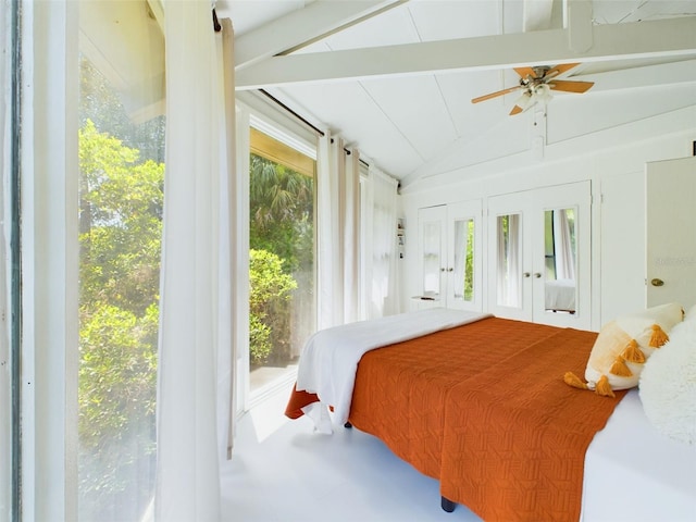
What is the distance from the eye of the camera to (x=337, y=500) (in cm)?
143

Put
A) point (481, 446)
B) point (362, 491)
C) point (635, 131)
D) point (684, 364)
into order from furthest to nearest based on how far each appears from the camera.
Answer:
point (635, 131) → point (362, 491) → point (481, 446) → point (684, 364)

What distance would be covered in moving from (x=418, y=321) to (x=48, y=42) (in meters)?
2.11

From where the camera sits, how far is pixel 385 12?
1.88 m

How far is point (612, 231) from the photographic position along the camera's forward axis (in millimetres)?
2850

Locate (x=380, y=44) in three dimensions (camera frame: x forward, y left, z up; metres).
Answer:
(2.13, -0.22, 1.48)

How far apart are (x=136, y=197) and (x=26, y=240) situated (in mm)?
395

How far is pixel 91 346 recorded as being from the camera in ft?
2.33

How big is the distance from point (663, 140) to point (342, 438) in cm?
348

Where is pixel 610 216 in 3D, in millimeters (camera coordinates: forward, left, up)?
(2863, -2409, 404)

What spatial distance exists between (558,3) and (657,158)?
5.16 ft

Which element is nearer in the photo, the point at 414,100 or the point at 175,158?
the point at 175,158

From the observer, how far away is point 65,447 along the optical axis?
576 mm

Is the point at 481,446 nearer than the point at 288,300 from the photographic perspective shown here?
Yes

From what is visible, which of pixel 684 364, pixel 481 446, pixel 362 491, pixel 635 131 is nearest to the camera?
pixel 684 364

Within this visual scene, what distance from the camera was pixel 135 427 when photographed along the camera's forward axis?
0.90 metres

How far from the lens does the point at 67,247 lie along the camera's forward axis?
585mm

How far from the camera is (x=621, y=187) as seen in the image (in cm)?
281

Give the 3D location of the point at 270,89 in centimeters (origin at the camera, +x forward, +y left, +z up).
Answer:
(226, 56, 124)

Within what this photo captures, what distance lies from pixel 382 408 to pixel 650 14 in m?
3.19

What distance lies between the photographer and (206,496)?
108 centimetres

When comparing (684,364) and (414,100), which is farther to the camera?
(414,100)

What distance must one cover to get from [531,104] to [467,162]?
149 cm
